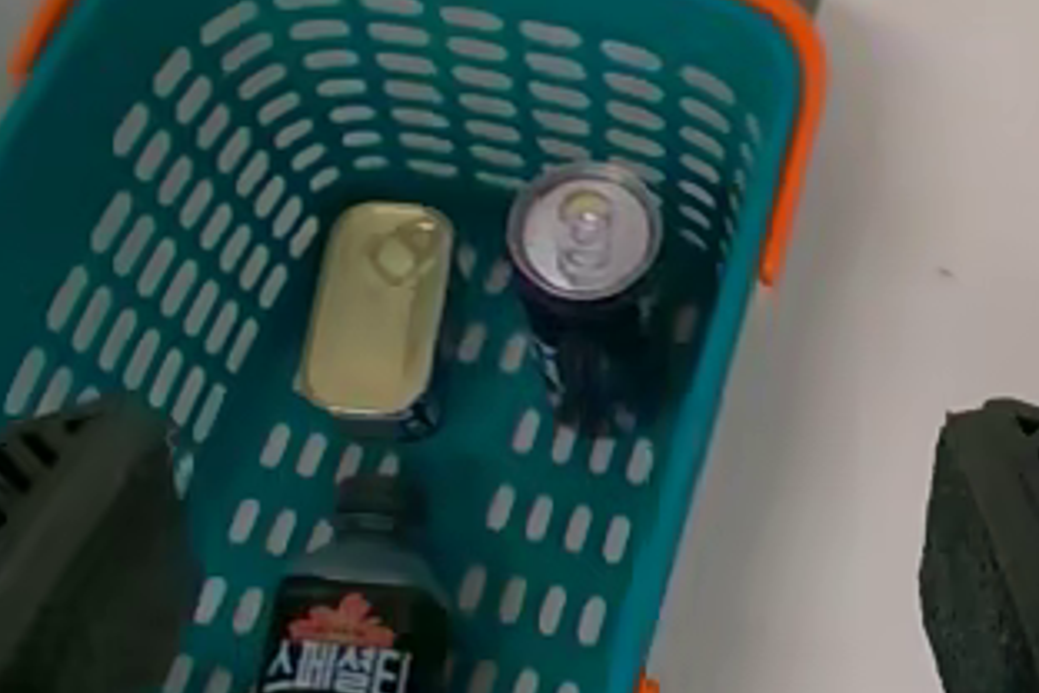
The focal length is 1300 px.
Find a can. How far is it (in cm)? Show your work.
Location: (584, 231)
Opposite edges: (521, 298), (654, 298)
Apparent size = 654 - 521 = 133 px
True size ≈ 4.8 cm
Depth = focal length · true size / apparent size = 1300 · 4.8 / 133 = 46.9 cm
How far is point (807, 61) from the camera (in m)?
0.436
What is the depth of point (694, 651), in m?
0.419
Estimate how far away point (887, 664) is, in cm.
41.6
